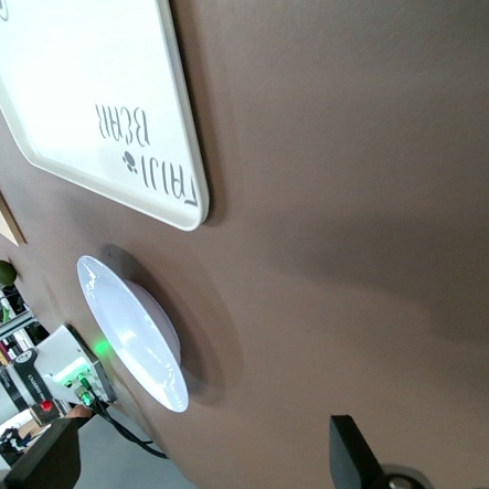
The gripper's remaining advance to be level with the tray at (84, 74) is 8 in.
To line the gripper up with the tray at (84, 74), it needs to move 4 in left.
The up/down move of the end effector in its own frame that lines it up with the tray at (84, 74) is 8 in up.
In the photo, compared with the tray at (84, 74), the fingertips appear lower.
